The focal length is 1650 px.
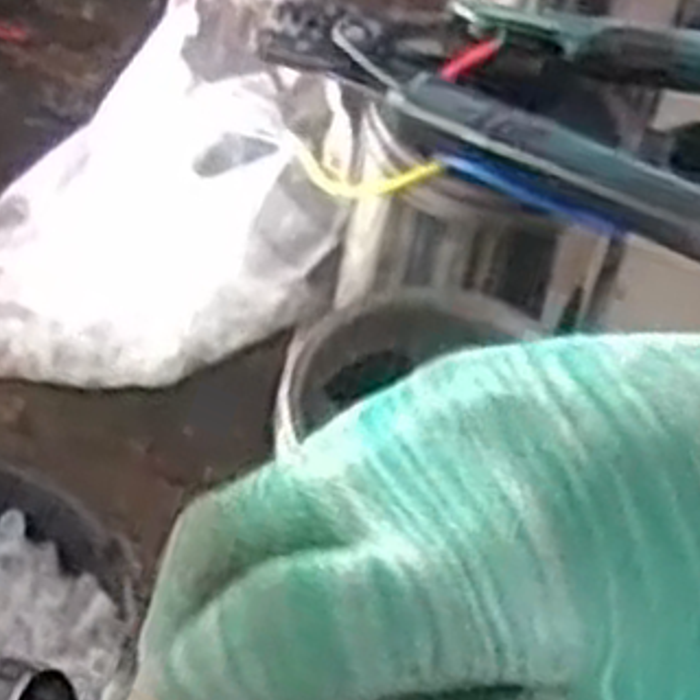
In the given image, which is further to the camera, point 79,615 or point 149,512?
point 149,512

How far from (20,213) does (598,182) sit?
274 millimetres

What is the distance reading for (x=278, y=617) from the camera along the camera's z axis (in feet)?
0.937

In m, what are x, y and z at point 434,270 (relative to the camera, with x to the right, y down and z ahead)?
(0.028, -0.027, 0.560)

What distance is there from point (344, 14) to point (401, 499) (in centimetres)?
29.6

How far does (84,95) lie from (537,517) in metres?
0.549

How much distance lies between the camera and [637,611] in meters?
0.302

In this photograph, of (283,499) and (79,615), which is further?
(79,615)

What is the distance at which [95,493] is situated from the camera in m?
0.667

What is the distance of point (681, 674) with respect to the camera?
31.1cm

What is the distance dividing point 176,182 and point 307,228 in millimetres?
57

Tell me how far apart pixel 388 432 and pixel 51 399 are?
0.383 meters

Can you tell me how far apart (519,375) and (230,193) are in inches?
12.90

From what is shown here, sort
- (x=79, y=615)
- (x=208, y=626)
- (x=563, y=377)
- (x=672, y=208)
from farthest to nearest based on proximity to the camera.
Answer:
(x=79, y=615)
(x=672, y=208)
(x=563, y=377)
(x=208, y=626)

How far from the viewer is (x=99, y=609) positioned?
0.600 meters

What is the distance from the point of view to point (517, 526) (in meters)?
0.296

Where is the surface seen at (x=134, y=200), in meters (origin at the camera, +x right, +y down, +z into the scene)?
(-0.085, -0.059, 0.647)

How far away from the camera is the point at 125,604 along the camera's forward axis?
59.5 cm

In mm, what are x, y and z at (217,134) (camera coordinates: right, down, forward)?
(-51, -83, 633)

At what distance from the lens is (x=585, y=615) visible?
29.8 centimetres

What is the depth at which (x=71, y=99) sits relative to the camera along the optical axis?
795 millimetres

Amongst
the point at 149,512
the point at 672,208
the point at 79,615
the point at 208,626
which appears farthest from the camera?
the point at 149,512
